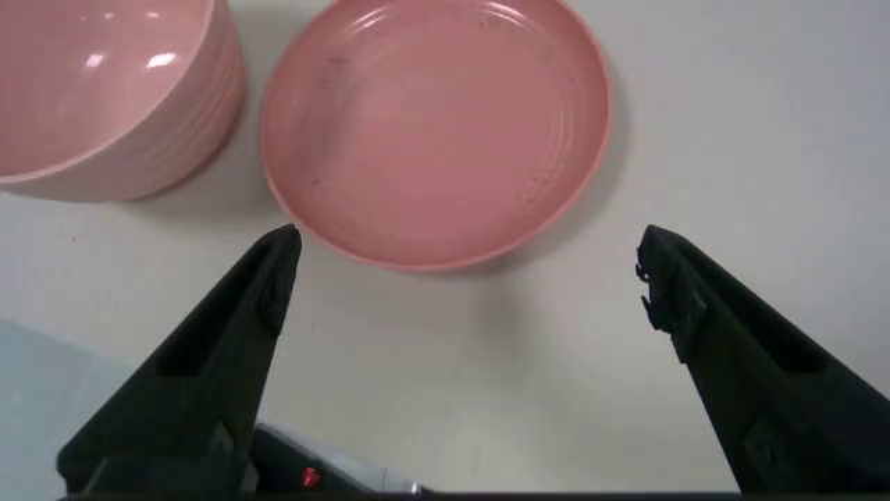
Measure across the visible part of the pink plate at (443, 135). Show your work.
Actual size ≈ 16.0 cm
Endpoints: (262, 135), (605, 135)
Size in pixels = 605 − 262 = 343 px
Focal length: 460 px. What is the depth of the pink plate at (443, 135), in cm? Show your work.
Depth = focal length × actual size / size in pixels = 460 × 16.0 / 343 = 21.5 cm
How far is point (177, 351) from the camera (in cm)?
8.0
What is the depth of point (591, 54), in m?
0.21
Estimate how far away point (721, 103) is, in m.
0.21
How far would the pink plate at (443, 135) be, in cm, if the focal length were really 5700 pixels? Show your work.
Depth = focal length × actual size / size in pixels = 5700 × 16.0 / 343 = 265.9 cm
